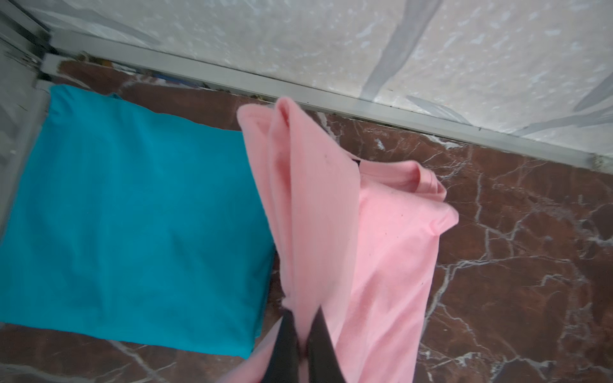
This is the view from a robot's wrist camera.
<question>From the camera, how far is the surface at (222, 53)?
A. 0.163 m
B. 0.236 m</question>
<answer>B.</answer>
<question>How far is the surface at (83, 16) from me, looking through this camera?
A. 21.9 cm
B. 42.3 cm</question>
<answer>A.</answer>
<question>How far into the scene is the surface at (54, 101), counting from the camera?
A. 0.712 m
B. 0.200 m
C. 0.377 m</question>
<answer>B.</answer>
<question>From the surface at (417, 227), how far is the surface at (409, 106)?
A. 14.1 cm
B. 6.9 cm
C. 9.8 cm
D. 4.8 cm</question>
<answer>A.</answer>
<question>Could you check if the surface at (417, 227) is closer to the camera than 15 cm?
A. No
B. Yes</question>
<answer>A.</answer>
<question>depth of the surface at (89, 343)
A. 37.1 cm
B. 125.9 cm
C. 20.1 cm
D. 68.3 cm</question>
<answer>C.</answer>
